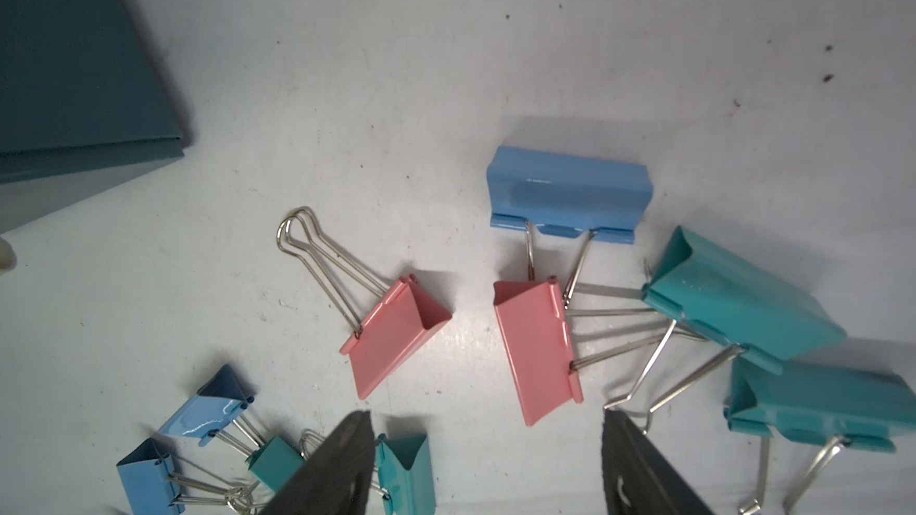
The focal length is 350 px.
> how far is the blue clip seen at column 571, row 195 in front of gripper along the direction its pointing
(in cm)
4.6
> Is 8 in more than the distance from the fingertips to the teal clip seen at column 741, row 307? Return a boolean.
True
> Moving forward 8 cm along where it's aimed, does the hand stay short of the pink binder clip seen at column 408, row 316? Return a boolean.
False
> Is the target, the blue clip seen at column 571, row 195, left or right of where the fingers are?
right
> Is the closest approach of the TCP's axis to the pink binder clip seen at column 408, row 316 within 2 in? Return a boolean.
True
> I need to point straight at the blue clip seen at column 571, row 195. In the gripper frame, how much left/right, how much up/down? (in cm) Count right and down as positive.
(2.7, -4.6)
